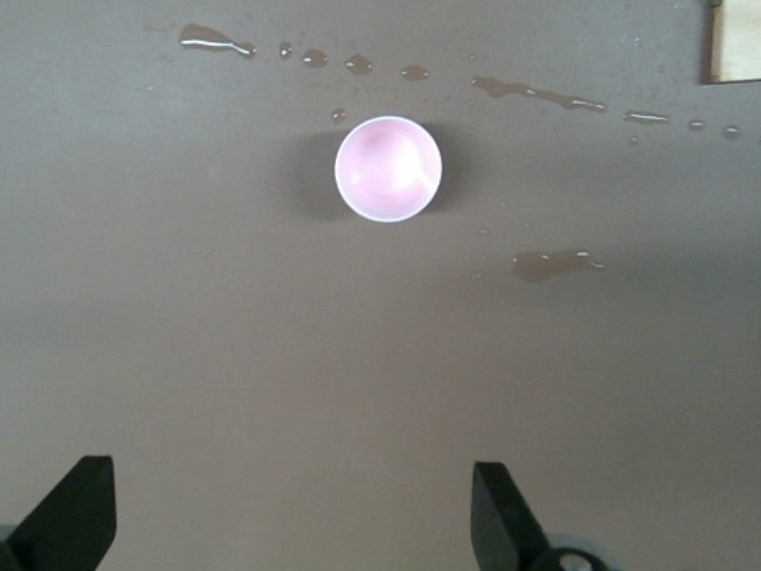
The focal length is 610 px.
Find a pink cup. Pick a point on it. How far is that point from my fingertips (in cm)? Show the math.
Where the fingertips would meet: pixel (294, 495), depth ≈ 16.4 cm
Pink cup: pixel (388, 163), depth ≈ 49.4 cm
Forward = object depth - fingertip depth = 49.4 - 16.4 = 33.0 cm
Right of the fingertips ≈ 5.5 cm
Down from the fingertips ≈ -14.5 cm
Distance = sqrt(forward^2 + right^2 + down^2) = sqrt(33.0^2 + 5.5^2 + (-14.5)^2) = 36.5 cm
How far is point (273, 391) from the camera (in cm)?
57.9
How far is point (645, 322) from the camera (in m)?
0.543
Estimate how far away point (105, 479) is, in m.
0.147
